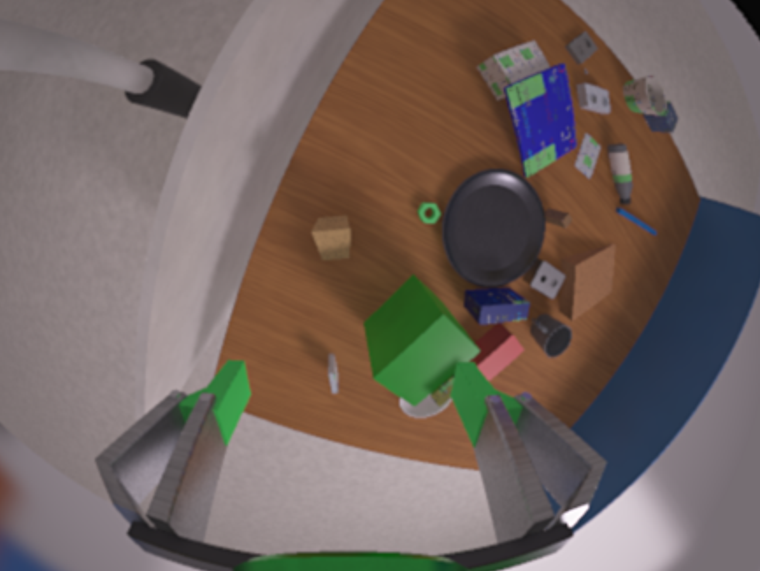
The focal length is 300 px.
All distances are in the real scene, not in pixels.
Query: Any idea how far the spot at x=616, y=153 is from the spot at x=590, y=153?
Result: 65 mm
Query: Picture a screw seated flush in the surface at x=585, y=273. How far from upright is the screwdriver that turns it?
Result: 15 deg
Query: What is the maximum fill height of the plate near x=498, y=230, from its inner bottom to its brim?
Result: 14 mm
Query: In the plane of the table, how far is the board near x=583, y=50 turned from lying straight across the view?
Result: 45 deg
